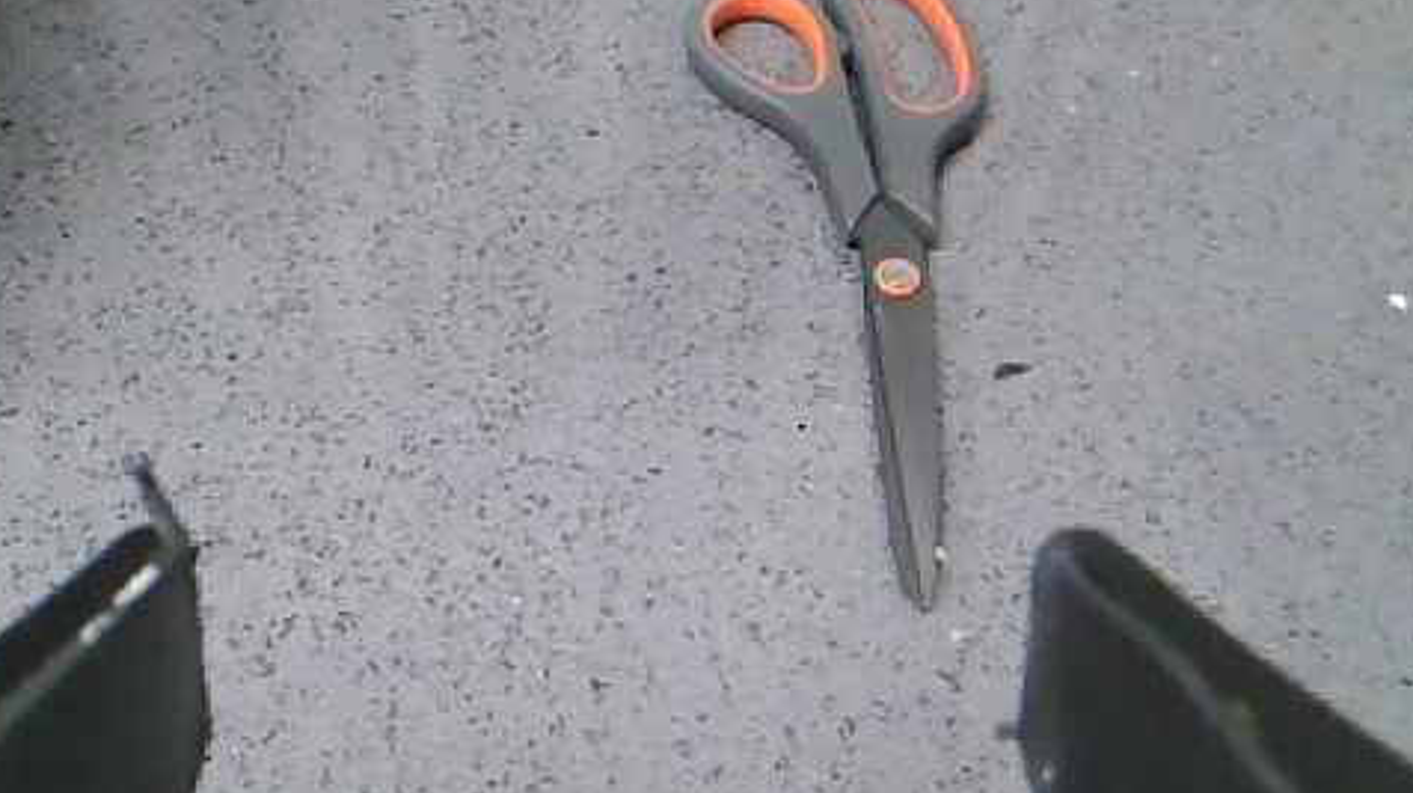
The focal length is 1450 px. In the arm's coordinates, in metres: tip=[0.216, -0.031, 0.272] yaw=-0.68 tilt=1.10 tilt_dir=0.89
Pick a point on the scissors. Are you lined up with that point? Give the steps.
Scissors: at (877, 144)
Going straight down, the gripper lands: below the picture
Offset right in the picture ≈ 0.064 m
Offset up in the picture ≈ 0.210 m
Picture right, in the arm's axes = (cos(yaw), sin(yaw)) = (cos(-0.68), sin(-0.68)) = (0.778, -0.629)
Picture up, in the arm's axes = (-sin(yaw), cos(yaw)) = (0.629, 0.778)
Move = offset right × picture right + offset up × picture up = 0.064 × (0.778, -0.629) + 0.210 × (0.629, 0.778) = (0.182, 0.123) m
Target = tip + move = (0.216, -0.031) + (0.182, 0.123) = (0.398, 0.092) m
Distance to move = √(0.182² + 0.123²) = 0.220 m
Lined up (within 0.02 m)? 0.220 ≥ 0.02, so no
